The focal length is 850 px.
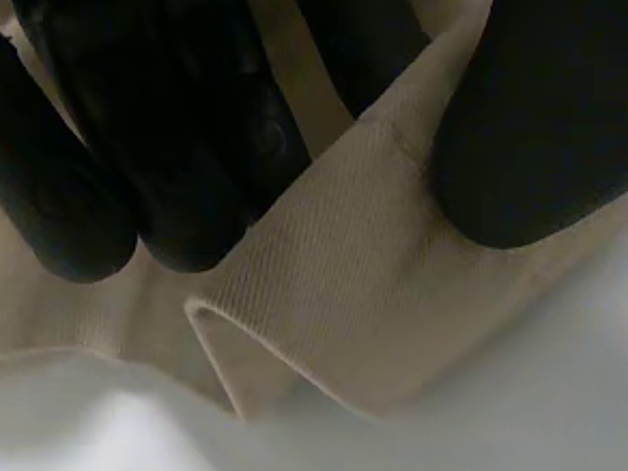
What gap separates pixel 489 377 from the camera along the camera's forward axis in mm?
135

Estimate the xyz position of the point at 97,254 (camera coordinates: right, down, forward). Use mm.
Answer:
(-31, 3, 119)

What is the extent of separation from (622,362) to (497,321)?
20 mm

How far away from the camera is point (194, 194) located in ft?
0.400

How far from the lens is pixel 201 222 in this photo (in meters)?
0.122

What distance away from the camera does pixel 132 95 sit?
122 mm

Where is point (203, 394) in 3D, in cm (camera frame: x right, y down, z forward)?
(-2.2, 3.1, 16.3)

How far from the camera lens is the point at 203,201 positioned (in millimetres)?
122

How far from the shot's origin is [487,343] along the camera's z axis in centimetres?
13.9

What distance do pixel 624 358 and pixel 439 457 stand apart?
0.032 metres

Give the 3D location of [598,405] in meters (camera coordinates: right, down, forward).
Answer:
(0.042, 0.025, 0.125)

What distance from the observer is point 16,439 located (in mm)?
182

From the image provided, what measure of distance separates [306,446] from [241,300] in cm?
4.1

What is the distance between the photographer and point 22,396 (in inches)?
7.49

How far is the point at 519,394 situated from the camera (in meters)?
0.132
